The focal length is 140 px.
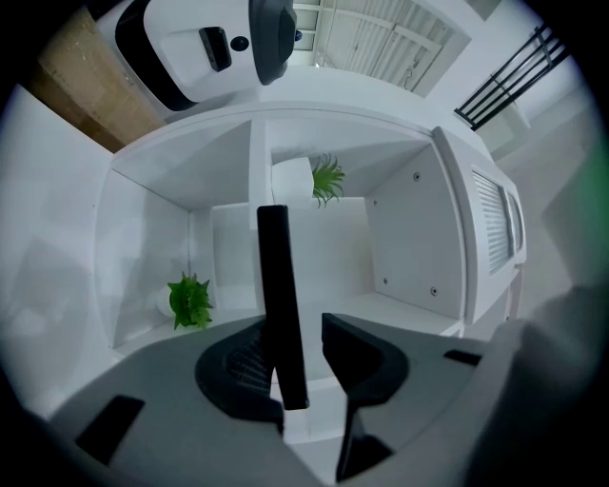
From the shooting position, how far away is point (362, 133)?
0.478 ft

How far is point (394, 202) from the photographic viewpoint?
0.25 meters

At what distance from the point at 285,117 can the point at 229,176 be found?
141 mm

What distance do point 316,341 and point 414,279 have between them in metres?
0.20

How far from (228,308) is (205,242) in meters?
0.18

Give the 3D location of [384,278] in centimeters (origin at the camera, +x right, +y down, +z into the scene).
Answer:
(18.7, 8.1, 30.0)

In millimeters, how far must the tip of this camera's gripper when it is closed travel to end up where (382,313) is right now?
177

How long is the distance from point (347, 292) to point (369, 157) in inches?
12.06

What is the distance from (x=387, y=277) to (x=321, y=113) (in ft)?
1.06

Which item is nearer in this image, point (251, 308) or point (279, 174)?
point (279, 174)

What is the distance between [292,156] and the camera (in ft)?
0.60

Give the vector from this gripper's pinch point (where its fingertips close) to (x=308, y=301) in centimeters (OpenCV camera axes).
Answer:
(0.4, 9.4, 23.2)

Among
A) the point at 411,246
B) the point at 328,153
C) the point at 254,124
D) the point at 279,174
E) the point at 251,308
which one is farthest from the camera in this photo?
the point at 251,308

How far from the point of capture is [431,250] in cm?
17.8

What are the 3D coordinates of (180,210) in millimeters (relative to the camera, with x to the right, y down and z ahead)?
(-298, -79, 279)

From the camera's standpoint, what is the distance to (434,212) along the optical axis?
6.57 inches

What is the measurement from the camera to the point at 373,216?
32.8cm

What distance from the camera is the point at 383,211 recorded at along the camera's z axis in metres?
0.29

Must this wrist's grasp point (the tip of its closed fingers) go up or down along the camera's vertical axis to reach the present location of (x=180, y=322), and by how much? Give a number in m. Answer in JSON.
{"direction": "down", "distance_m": 0.073}

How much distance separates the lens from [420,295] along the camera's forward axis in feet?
0.65

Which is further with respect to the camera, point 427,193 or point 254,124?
point 427,193

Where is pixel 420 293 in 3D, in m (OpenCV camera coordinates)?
(0.199, 0.087, 0.199)

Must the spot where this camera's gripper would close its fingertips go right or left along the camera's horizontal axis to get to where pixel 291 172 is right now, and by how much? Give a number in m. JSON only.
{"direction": "left", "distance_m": 0.022}

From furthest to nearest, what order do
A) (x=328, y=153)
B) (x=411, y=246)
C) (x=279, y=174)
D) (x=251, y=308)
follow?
1. (x=251, y=308)
2. (x=411, y=246)
3. (x=328, y=153)
4. (x=279, y=174)

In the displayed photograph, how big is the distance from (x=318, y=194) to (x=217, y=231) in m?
0.28

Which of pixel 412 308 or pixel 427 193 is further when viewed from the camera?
pixel 412 308

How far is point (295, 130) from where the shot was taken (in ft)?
0.46
